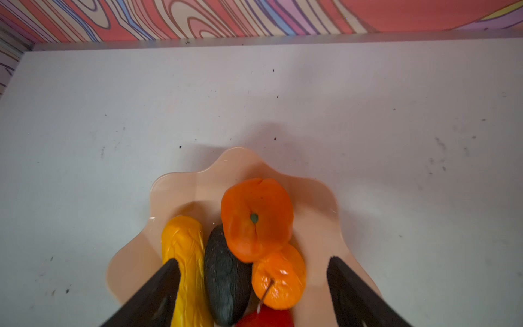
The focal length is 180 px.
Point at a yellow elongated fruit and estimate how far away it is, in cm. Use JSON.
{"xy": [182, 241], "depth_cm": 18.6}
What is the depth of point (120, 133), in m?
0.318
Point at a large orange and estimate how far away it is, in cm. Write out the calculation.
Pixel: (257, 205)
Opposite edges: (223, 229), (292, 206)
Apparent size = √((292 − 223)² + (229 − 206)²) = 73 px
True size ≈ 6.4 cm
Depth = focal length × true size / apparent size = 180 × 6.4 / 73 = 15.8 cm
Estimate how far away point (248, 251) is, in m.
0.155
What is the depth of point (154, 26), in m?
0.361
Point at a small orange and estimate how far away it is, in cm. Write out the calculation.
Pixel: (282, 267)
Opposite edges: (255, 294), (305, 266)
Apparent size = √((305 − 255)² + (294 − 266)²) = 57 px
True size ≈ 5.5 cm
Depth = focal length × true size / apparent size = 180 × 5.5 / 57 = 17.4 cm
